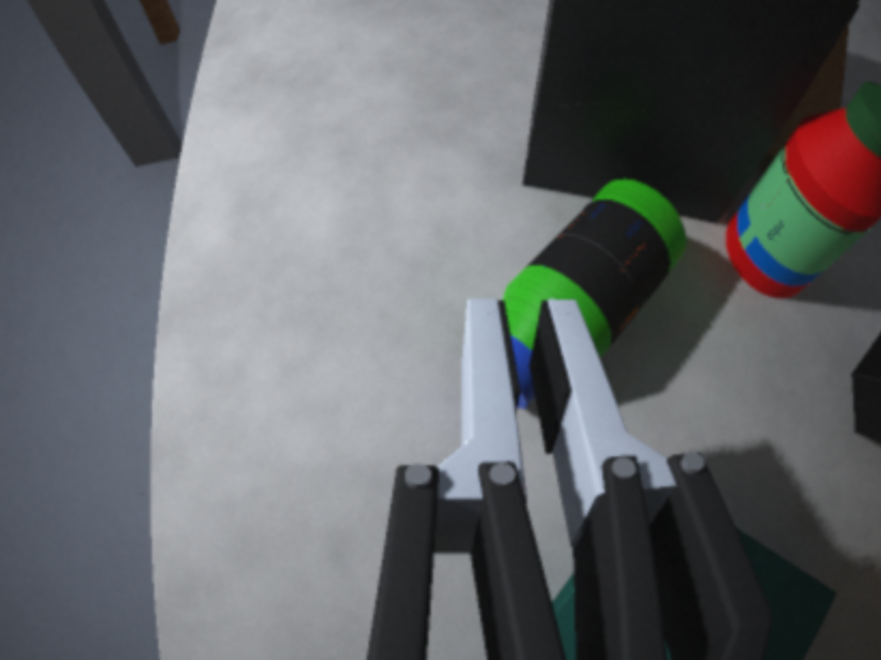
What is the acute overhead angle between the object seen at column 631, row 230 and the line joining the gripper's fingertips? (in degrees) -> 45
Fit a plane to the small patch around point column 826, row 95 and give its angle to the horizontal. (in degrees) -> 49
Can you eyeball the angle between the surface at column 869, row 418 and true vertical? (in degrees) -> 0
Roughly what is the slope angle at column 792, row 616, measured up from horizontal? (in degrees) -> 0
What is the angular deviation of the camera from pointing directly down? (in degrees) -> 21
